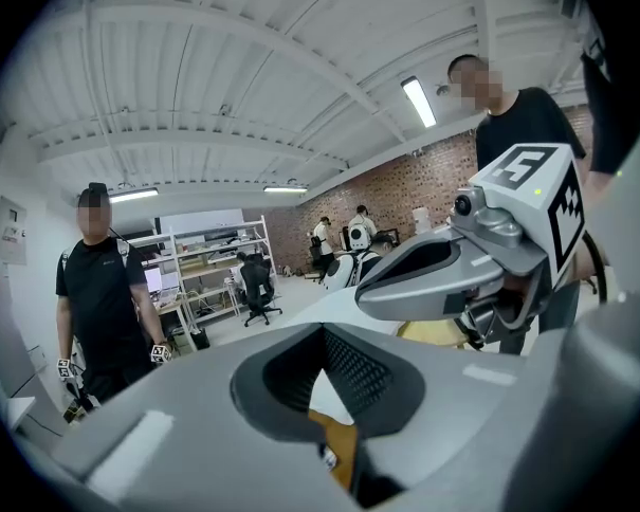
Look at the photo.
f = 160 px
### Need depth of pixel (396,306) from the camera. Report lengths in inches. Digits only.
4.2

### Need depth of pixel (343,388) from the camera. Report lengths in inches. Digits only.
3.4

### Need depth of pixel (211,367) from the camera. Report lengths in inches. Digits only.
2.2

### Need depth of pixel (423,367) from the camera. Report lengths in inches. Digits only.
2.1

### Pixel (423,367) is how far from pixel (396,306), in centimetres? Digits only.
5.6

